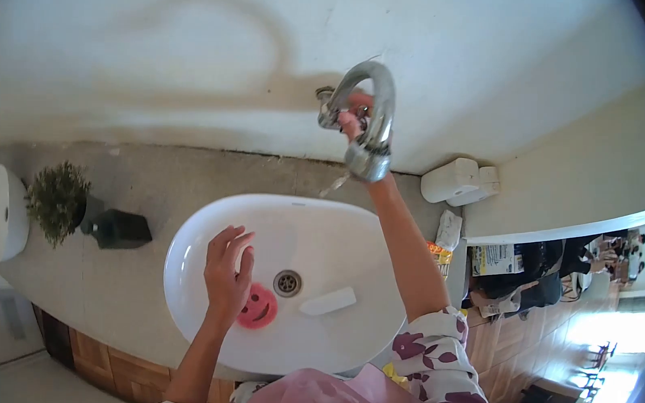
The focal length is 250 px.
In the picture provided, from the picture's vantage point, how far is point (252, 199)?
0.458 meters

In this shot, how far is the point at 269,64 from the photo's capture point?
28.4 centimetres

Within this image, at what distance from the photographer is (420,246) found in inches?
12.89

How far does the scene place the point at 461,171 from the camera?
50.0 centimetres

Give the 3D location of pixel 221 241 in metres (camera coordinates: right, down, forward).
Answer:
(-0.152, 0.061, 0.352)

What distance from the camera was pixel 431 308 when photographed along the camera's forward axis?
0.320 meters

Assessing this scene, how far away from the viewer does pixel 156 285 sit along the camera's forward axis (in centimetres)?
46.5

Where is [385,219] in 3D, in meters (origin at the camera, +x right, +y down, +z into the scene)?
(0.094, 0.027, 0.364)

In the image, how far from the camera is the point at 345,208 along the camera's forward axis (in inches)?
19.09

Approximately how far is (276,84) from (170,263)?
1.169 feet

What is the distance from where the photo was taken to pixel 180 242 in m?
0.393

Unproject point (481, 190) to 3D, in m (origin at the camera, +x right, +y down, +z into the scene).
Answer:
(0.381, -0.023, 0.507)

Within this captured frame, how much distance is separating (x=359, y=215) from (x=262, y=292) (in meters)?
0.250

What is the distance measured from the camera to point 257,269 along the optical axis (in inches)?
19.92

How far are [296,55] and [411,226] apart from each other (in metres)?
0.274

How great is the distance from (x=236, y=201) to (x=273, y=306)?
0.735 feet

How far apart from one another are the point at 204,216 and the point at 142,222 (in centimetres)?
23.5

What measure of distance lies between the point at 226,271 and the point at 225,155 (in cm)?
34.6
